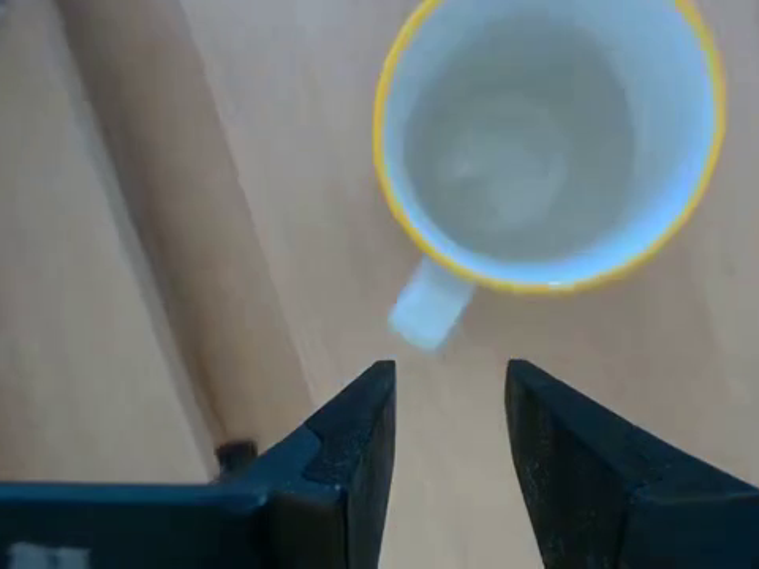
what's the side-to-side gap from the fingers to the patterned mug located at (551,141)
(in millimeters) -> 55 mm to the right
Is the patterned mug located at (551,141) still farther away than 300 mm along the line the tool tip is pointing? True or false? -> False
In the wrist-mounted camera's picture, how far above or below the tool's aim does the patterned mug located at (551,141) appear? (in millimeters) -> 40 mm up
